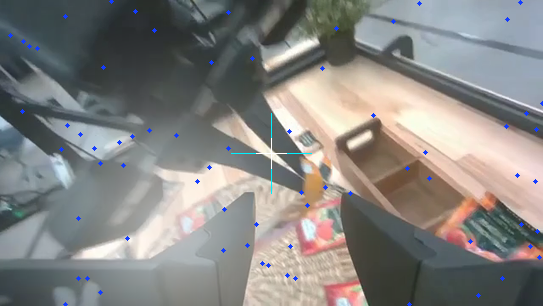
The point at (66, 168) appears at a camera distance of 24 in.
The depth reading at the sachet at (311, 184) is 5 in.
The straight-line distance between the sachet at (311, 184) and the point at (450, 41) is 98 in.
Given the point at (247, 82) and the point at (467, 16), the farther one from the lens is the point at (467, 16).
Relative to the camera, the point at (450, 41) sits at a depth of 81 in.
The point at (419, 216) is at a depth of 13 in.
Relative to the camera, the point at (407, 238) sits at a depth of 3 in.
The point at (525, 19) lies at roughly 76 in from the camera.
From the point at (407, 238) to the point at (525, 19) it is 107 in.
